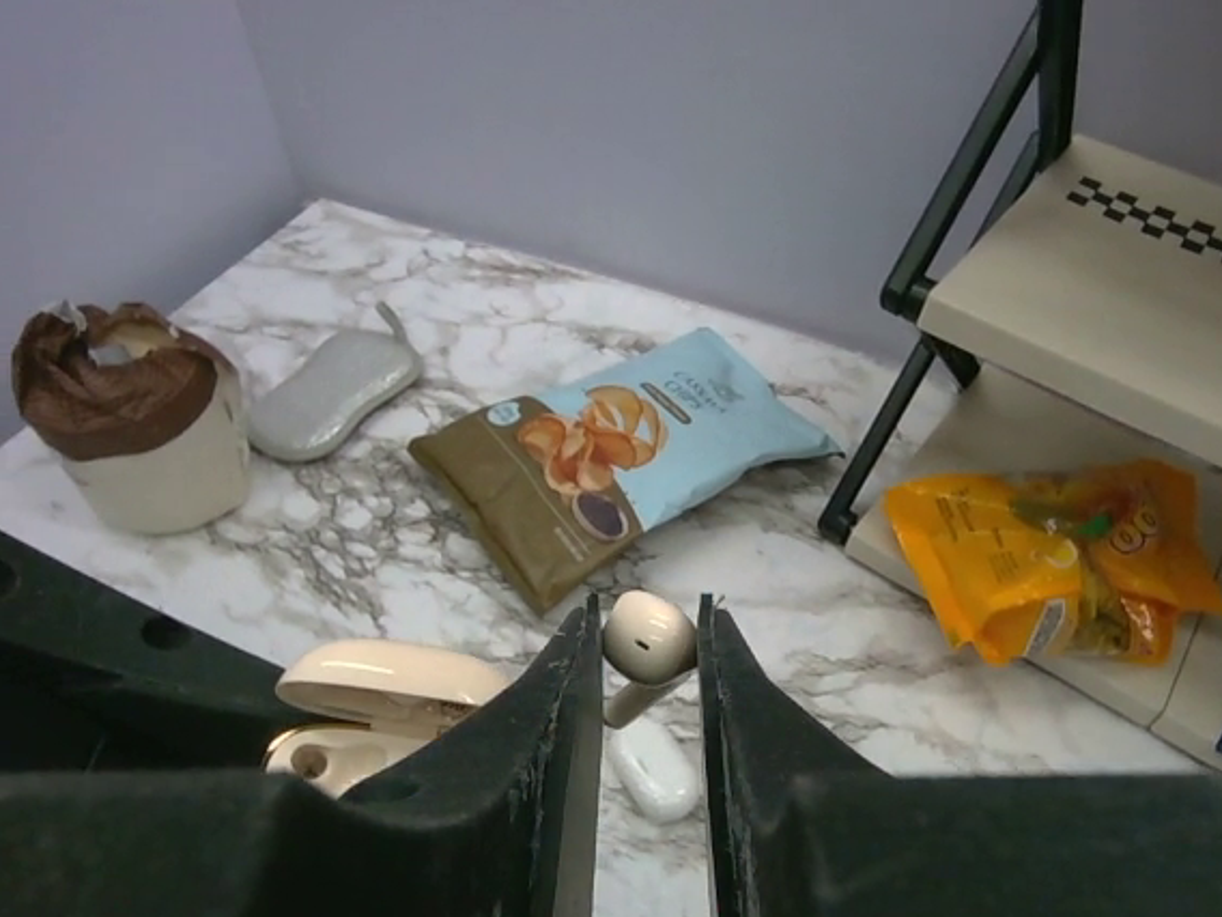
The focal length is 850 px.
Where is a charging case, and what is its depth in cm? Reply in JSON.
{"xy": [396, 694], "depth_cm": 17.8}
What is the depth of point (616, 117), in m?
0.713
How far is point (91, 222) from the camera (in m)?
0.704
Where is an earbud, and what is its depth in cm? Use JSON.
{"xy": [650, 636], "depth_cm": 14.3}
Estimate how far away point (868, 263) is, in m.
0.723
